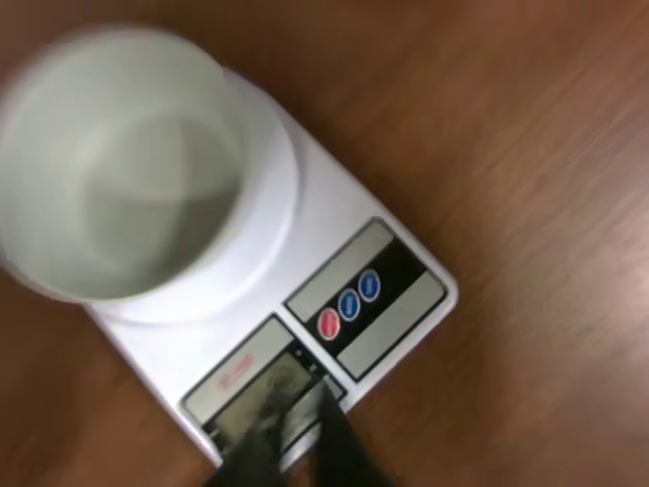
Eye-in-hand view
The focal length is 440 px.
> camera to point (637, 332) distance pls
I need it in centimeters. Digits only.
23.3
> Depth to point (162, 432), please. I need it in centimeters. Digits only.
24.1
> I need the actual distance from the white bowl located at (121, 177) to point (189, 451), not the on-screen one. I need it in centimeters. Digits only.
15.3
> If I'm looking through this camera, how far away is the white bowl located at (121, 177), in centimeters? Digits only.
22.6
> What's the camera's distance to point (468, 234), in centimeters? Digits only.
24.9
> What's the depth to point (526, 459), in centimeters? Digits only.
22.6
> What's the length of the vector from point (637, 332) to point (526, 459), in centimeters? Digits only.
8.8
